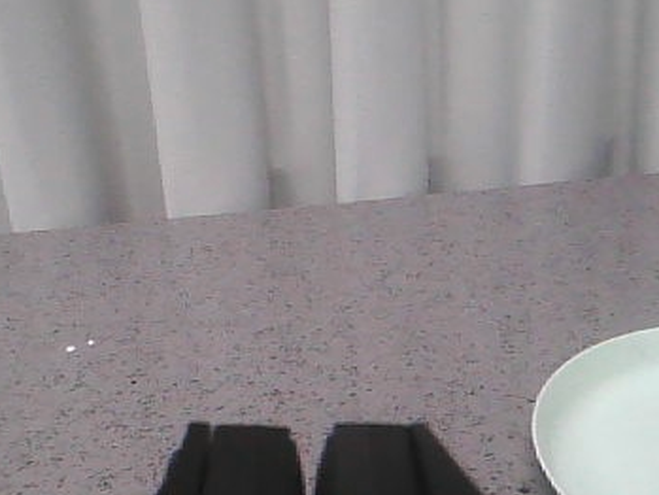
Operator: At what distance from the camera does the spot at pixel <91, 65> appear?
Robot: Close to 66.9 centimeters.
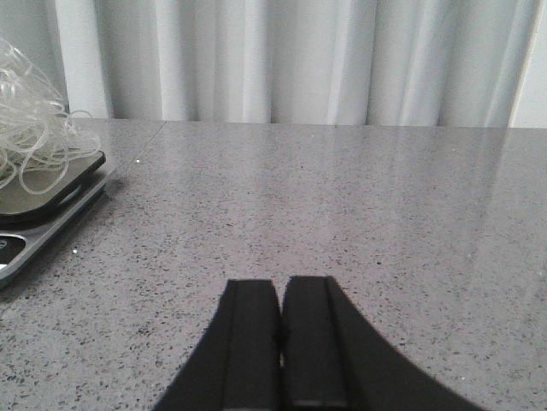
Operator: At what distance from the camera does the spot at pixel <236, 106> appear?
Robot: Close to 70.1 centimeters.
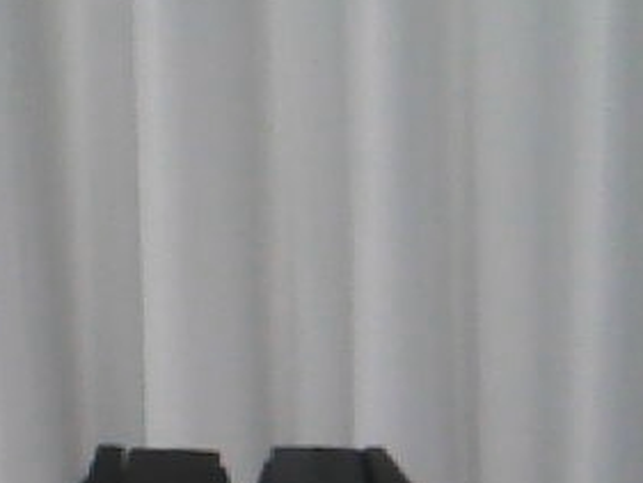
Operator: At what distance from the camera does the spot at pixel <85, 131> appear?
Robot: Close to 70.3 centimeters.
